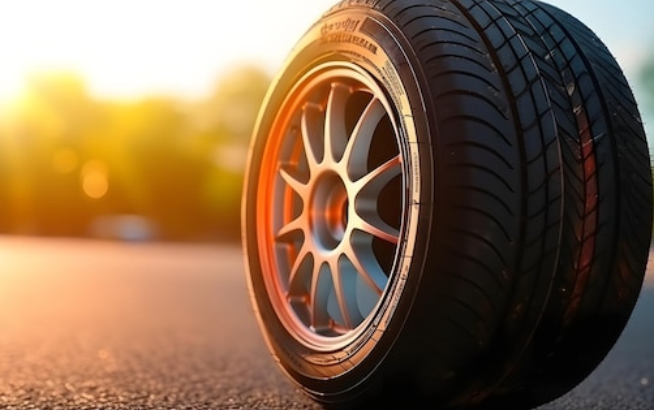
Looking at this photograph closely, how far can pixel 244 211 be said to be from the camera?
3418 mm

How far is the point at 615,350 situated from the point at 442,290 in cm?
304

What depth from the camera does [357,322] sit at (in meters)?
2.94

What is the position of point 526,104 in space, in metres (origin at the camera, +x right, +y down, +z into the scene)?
(0.53, -0.27, 2.38)

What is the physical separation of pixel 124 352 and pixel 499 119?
255 cm

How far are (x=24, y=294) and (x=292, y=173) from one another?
517 centimetres

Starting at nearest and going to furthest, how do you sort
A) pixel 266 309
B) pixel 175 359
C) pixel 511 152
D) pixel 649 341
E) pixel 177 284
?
pixel 511 152 < pixel 266 309 < pixel 175 359 < pixel 649 341 < pixel 177 284

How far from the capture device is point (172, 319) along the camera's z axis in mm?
6039

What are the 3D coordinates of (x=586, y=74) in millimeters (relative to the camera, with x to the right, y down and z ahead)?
(750, -376, 2588)

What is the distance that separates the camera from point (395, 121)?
257cm

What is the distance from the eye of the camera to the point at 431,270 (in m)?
2.27

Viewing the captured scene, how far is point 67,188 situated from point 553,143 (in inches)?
1663

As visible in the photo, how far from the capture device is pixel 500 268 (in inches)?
89.5

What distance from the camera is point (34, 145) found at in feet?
141

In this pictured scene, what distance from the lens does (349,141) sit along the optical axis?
2925mm

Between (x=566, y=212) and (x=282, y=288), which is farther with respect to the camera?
(x=282, y=288)

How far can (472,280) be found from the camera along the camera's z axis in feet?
7.41

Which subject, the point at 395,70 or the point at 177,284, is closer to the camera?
the point at 395,70

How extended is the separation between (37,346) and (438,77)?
9.13 feet

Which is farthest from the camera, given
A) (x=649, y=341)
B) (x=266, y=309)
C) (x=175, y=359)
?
(x=649, y=341)

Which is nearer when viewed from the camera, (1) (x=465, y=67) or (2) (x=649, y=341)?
(1) (x=465, y=67)

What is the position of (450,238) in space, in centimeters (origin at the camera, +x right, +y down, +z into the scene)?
(31, 9, 227)

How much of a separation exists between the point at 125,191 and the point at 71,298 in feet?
125
